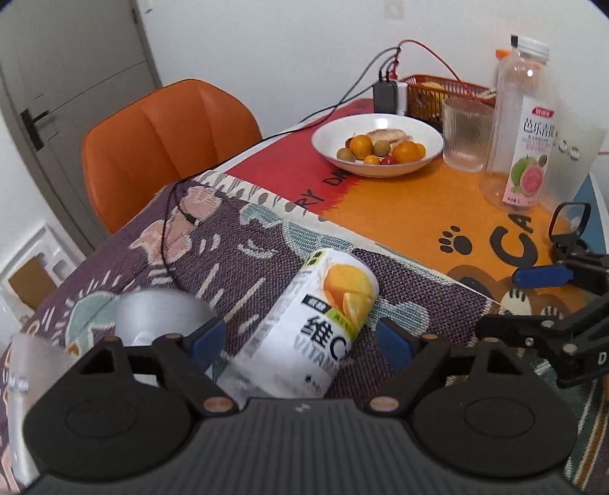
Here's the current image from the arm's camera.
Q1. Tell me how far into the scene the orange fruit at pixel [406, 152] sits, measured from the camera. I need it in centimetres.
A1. Roughly 34.9 cm

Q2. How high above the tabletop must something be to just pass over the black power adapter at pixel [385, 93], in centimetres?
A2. Roughly 10.1 cm

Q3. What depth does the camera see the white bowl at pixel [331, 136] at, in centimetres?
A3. Roughly 42.7 cm

